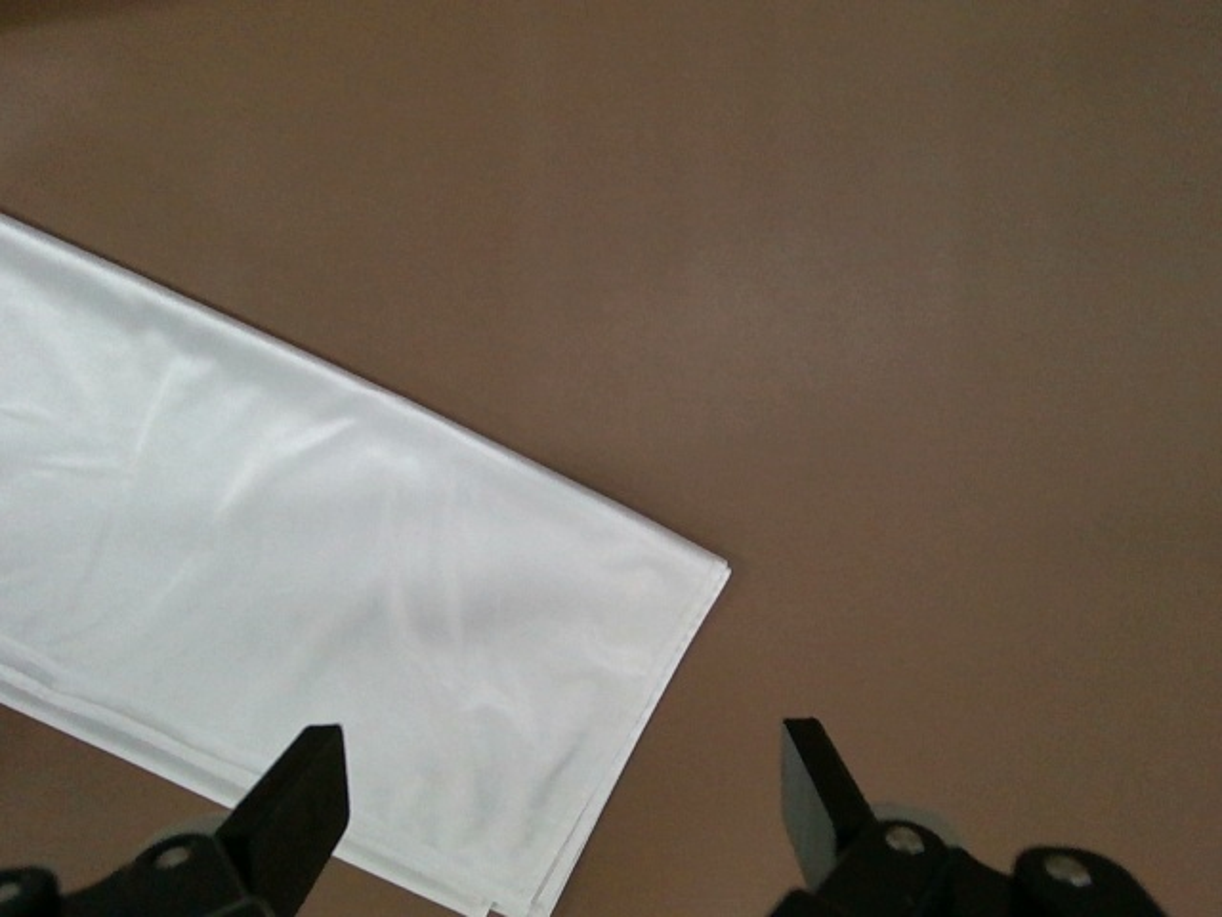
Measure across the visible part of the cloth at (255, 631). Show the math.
Actual size ≈ 35.9 cm
Opposite edges: (185, 784), (369, 385)
Size in the image = √((369 - 185)² + (784 - 385)²) = 439 px
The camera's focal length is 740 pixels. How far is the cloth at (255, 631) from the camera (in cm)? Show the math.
Distance = focal length · actual size / size in the image = 740 · 35.9 / 439 = 60.5 cm
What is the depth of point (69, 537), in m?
0.581
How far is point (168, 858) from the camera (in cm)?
10.1
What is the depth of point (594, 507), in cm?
56.3
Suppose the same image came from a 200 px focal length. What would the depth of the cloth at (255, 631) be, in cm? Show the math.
Distance = focal length · actual size / size in the image = 200 · 35.9 / 439 = 16.4 cm
